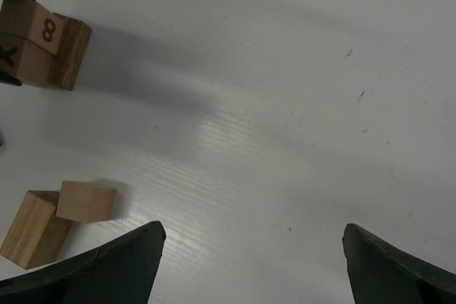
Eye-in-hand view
To push the plain tan cube seen at column 86, row 202 away from the gripper, which side of it should your hand go on, right or left, as seen from the camera?
Right

Which side edge of the image, right or left, would the tan block seen at column 26, row 19 reach first if pushed sideways along the shortest route out?
Left

Suppose two copies of the tan block seen at column 26, row 19 slid sideways at the same speed in opposite directions. Which way, right or left, is the one that exits the photo last going?
Right

